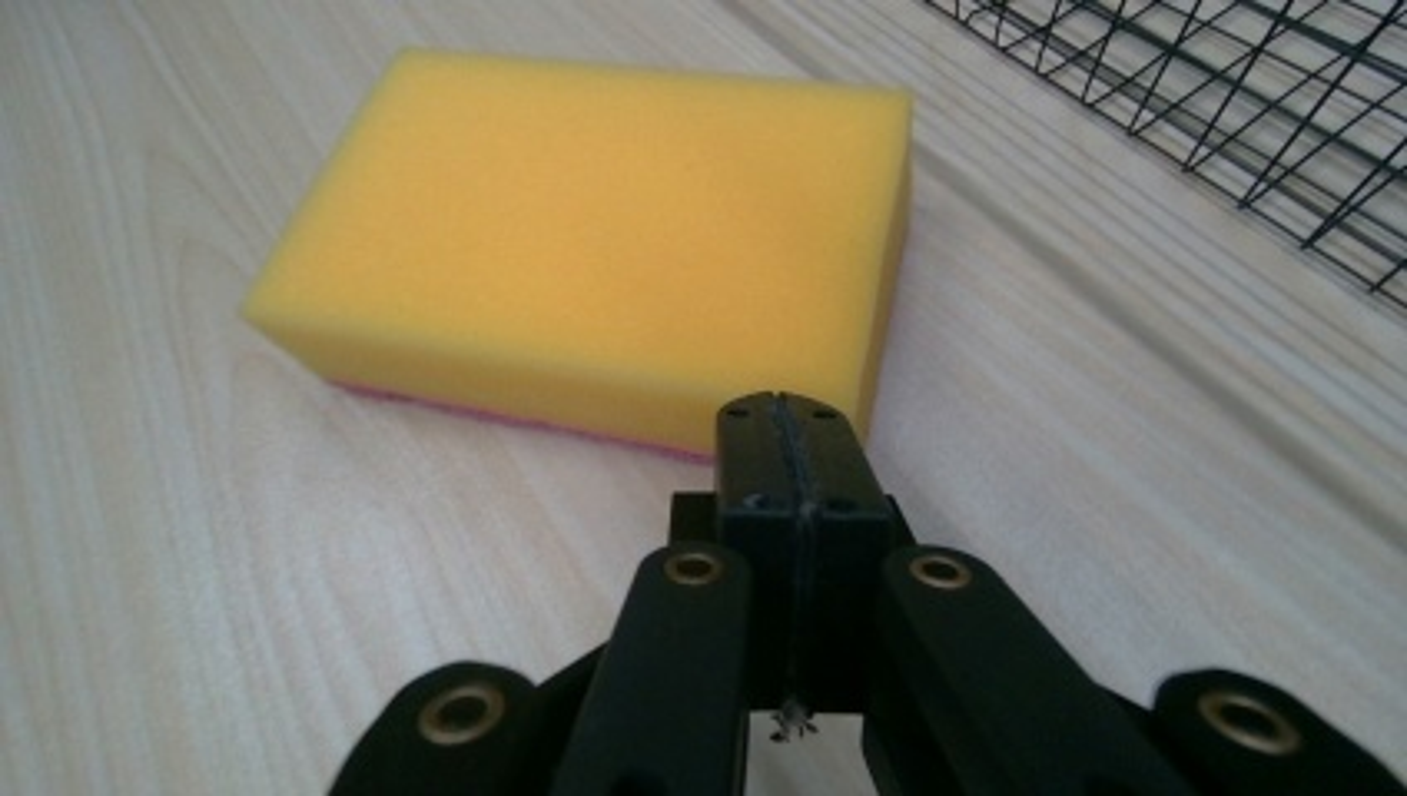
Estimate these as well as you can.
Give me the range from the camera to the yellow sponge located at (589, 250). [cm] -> 12.3 centimeters
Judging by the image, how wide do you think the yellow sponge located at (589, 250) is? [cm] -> 7.0 centimeters
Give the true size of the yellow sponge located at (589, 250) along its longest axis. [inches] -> 4.3 inches
